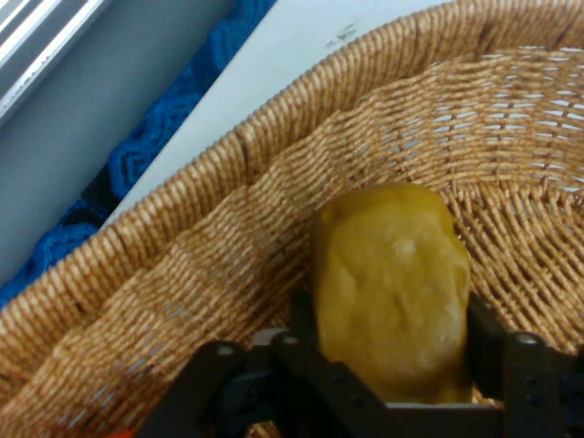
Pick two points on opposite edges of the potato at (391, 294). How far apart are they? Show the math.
Physical size ≈ 4.3 cm
Edge pixels: (314, 296), (469, 292)
Size in the image = √((469 − 314)² + (296 − 292)²) = 155 px
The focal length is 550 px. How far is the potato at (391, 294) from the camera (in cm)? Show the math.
Depth = focal length × physical size ÷ size in the image = 550 × 4.3 ÷ 155 = 15.3 cm
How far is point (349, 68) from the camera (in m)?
0.188
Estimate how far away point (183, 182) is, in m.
0.177
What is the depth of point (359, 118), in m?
0.207
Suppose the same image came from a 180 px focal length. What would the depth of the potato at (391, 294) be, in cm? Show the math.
Depth = focal length × physical size ÷ size in the image = 180 × 4.3 ÷ 155 = 5.0 cm
